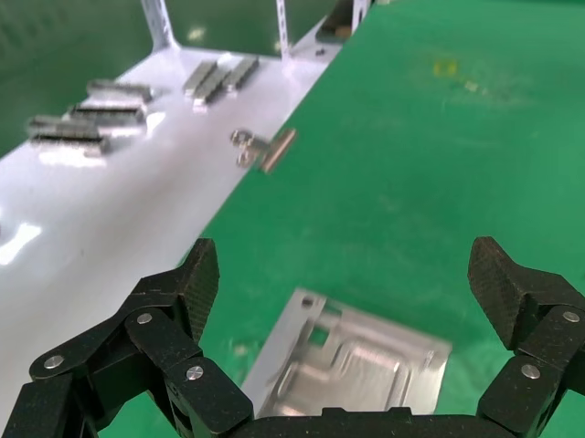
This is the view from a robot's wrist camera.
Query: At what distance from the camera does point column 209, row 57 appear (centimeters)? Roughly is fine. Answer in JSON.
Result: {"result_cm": 84}
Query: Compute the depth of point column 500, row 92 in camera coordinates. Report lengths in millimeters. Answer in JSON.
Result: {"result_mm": 492}
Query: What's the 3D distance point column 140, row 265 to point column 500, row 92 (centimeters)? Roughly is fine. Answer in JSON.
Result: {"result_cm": 49}
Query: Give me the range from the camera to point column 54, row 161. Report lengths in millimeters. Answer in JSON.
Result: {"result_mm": 600}
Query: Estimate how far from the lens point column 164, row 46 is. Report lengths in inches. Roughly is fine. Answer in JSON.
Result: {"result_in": 34}
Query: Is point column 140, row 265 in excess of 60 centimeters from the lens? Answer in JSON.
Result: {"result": false}
